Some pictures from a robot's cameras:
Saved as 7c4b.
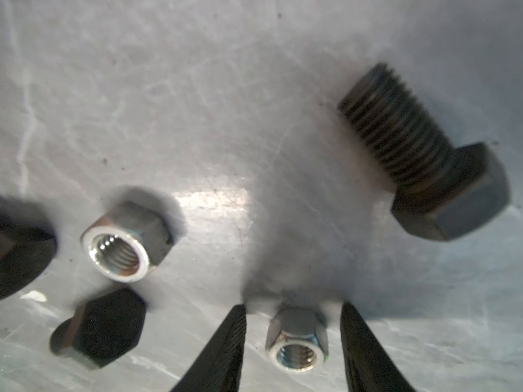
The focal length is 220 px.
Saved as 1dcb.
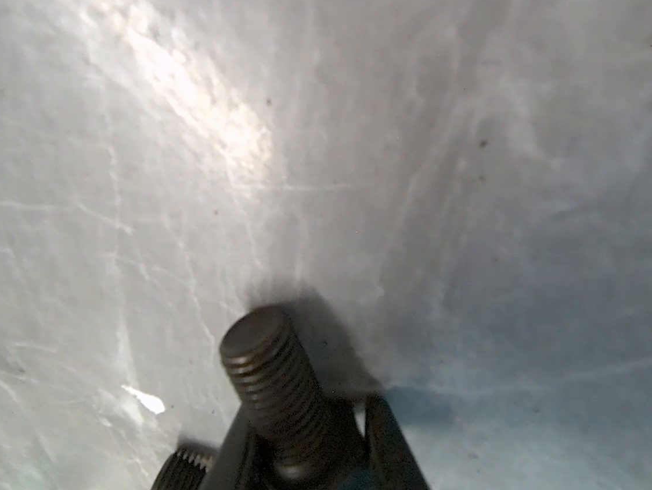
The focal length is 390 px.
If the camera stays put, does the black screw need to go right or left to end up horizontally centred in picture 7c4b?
Left
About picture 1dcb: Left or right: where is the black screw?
Left
